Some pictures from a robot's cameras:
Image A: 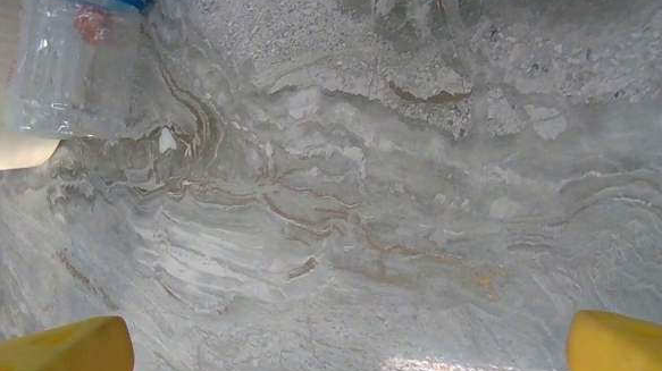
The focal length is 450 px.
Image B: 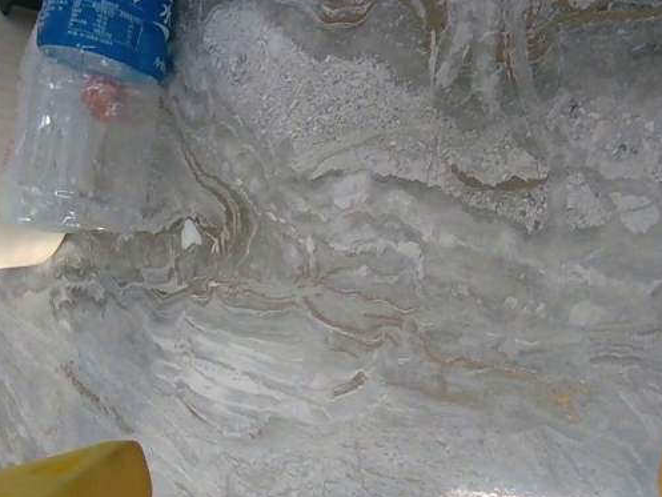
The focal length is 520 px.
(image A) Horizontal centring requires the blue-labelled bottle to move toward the right.
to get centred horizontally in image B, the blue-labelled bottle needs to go right.
